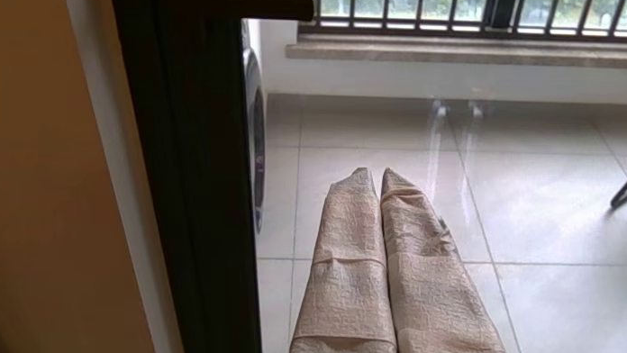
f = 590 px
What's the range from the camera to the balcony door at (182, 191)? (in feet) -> around 2.1 ft
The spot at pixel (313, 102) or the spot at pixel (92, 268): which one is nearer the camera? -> the spot at pixel (92, 268)
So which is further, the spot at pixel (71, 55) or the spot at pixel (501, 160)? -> the spot at pixel (501, 160)
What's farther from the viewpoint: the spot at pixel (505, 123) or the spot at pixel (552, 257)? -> the spot at pixel (505, 123)
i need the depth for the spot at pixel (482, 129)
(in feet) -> around 6.8 ft
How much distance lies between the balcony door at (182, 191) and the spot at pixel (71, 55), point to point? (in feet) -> around 0.7 ft
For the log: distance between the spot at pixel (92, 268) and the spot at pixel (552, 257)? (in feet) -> around 4.6 ft
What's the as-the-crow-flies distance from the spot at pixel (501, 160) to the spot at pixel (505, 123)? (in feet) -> around 0.7 ft
